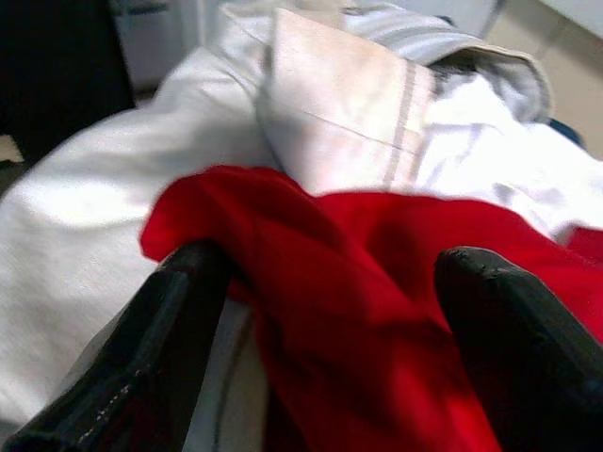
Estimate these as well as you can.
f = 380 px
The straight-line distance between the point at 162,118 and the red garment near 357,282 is 116 mm.
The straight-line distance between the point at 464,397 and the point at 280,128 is 115 mm.
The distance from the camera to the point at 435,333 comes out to 90 mm.
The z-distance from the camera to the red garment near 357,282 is 86 mm.
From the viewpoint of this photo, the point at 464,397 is 84 mm away.
